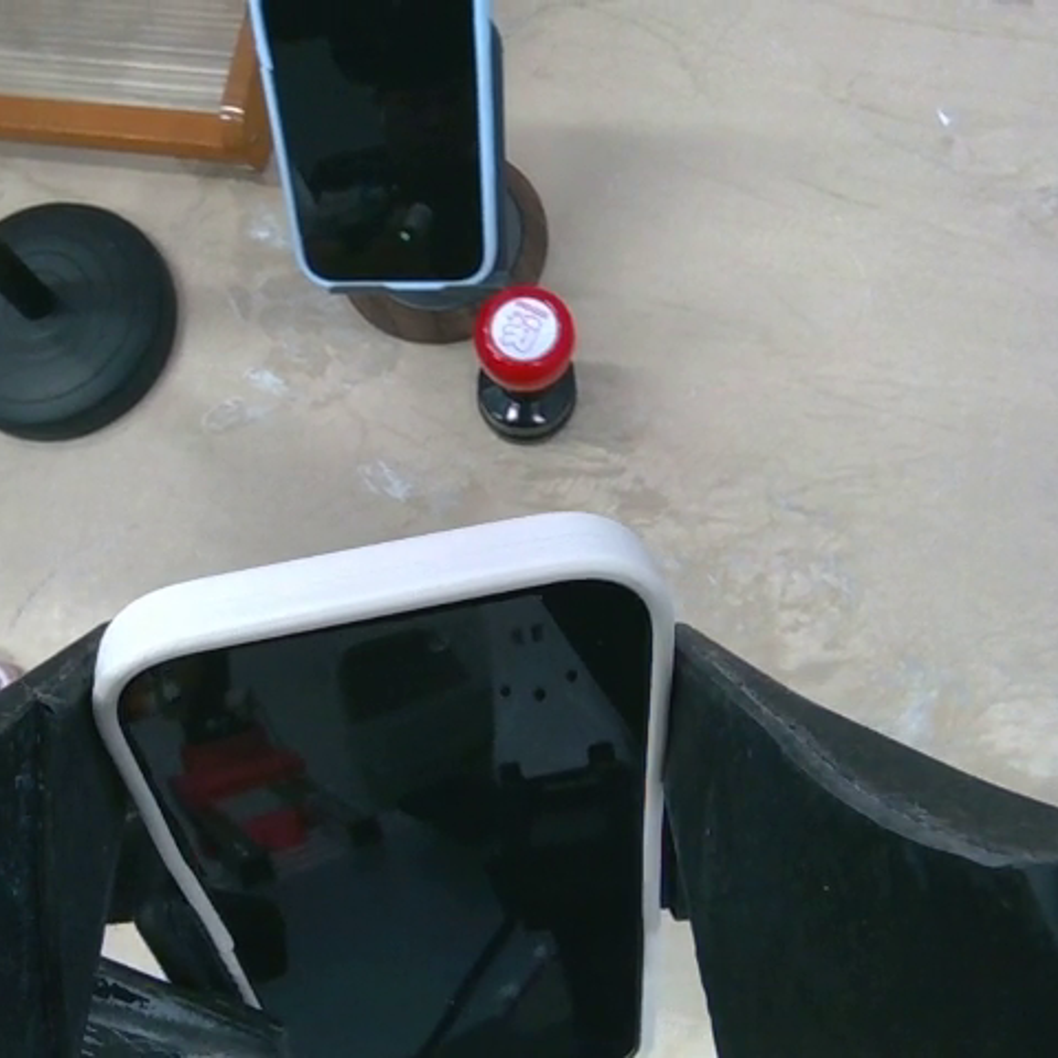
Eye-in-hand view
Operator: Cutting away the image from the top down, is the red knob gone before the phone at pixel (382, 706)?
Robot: yes
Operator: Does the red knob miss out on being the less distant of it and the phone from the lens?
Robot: yes
